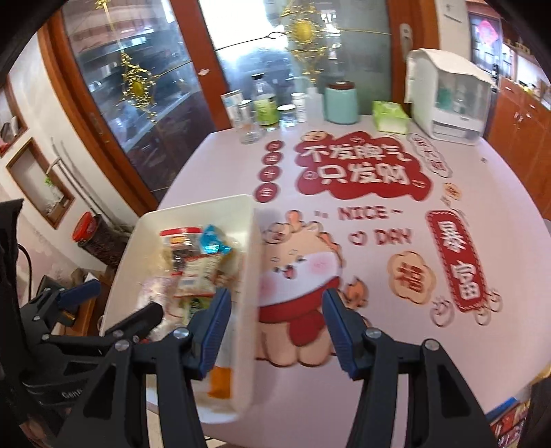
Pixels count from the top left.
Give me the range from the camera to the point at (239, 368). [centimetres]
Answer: That's 18.6 centimetres.
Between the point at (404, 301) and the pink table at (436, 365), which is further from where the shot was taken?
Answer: Farther: the point at (404, 301)
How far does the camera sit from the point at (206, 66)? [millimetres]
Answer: Looks like 514 millimetres.
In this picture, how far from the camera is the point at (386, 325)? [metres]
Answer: About 0.244 metres from the camera.
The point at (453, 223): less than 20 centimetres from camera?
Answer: No.
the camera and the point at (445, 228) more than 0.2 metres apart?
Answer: Yes.
